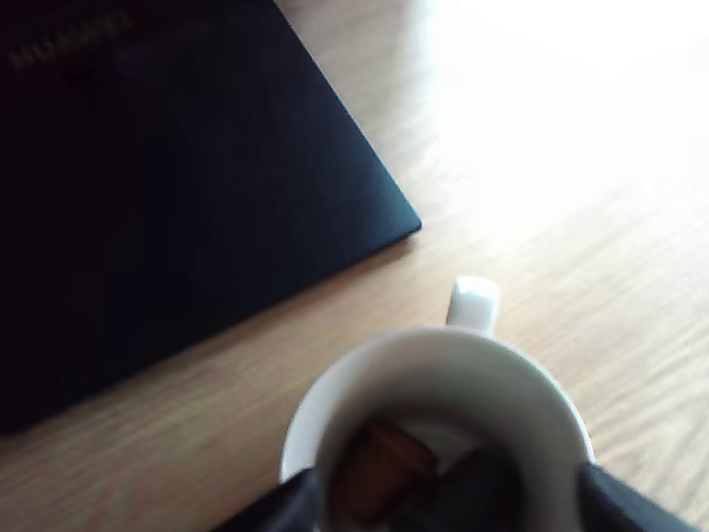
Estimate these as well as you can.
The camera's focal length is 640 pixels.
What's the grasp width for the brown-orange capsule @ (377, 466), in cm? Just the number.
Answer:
2.5
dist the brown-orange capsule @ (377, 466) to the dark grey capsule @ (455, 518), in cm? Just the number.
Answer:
3.1
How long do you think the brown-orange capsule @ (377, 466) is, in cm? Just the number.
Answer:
3.7
